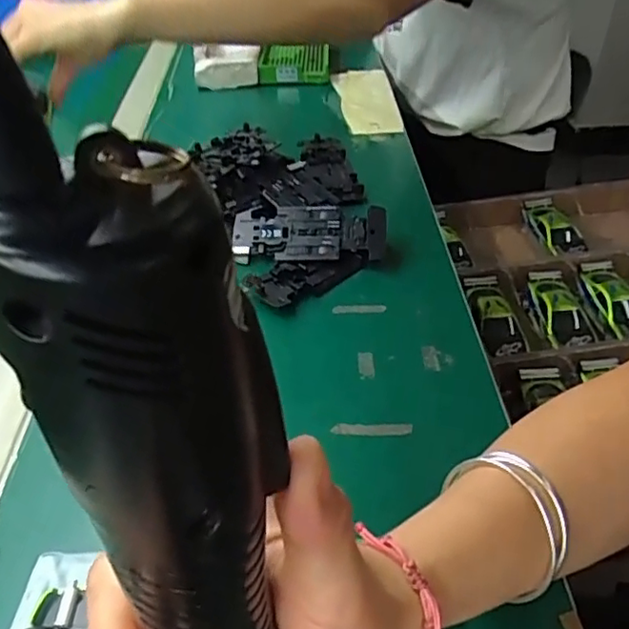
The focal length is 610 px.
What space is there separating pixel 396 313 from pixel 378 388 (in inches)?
3.09

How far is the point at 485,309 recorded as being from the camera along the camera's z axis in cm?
68.1

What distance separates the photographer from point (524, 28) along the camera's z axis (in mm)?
730

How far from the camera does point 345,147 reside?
647 mm

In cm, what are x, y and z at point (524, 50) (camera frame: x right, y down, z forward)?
(26.3, -33.1, 76.0)

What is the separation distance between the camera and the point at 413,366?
40.9 cm

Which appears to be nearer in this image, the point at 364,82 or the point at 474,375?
the point at 474,375

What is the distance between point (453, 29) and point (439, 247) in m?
0.314

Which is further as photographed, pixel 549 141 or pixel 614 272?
pixel 549 141

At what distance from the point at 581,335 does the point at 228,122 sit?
511 mm

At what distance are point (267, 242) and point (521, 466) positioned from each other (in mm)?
290

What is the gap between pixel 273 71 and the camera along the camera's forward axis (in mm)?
789

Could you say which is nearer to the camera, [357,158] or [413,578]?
[413,578]

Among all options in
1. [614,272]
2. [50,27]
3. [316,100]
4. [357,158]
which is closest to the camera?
[50,27]

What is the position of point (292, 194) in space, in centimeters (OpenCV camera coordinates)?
(-1.9, -10.4, 52.6)

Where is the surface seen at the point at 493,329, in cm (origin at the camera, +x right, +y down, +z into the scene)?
(19.7, 1.6, 66.9)

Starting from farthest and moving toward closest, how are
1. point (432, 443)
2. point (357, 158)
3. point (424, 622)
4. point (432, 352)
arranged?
point (357, 158), point (432, 352), point (432, 443), point (424, 622)

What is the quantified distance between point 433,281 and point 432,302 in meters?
0.028

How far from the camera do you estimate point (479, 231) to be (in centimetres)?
84.4

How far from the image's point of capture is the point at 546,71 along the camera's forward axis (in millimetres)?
806

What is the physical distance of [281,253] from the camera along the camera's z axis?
1.620 feet

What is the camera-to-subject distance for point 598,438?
28.9cm

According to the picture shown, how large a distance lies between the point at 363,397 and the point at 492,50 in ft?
1.802
